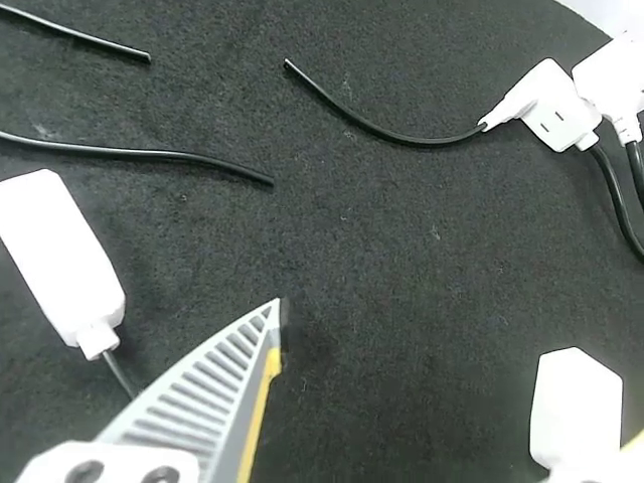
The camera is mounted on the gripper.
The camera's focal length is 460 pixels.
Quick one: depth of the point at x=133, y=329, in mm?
The point at x=133, y=329 lies at roughly 153 mm from the camera.
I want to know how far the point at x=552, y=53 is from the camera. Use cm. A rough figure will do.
The z-distance from the camera to the point at x=552, y=53 is 32 cm.
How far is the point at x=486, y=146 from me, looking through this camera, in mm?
Measured from the camera, the point at x=486, y=146 is 257 mm away.
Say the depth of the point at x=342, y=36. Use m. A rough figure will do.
The point at x=342, y=36 has a depth from the camera of 0.25 m.
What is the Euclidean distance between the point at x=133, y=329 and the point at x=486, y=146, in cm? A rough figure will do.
The point at x=133, y=329 and the point at x=486, y=146 sit about 21 cm from each other.
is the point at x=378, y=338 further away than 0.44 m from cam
No.
